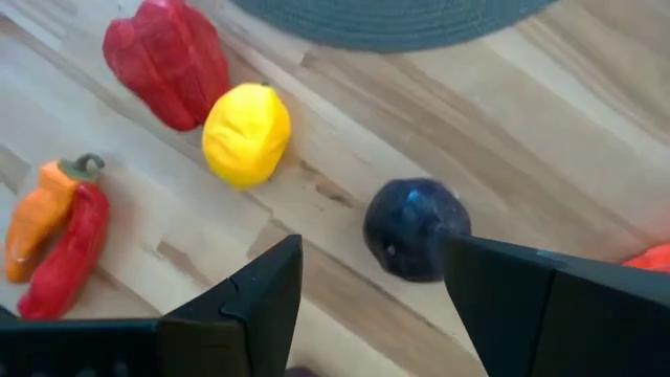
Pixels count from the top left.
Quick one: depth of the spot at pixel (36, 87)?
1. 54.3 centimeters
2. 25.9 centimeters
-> 2
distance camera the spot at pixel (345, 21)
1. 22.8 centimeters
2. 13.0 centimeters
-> 1
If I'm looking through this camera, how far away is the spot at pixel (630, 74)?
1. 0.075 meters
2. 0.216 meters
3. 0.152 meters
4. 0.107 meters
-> 2
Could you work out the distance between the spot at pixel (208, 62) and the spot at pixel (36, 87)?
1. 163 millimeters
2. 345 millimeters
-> 1
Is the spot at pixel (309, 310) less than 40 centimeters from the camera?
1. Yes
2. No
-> 1
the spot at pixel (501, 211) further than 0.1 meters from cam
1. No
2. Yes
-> 2
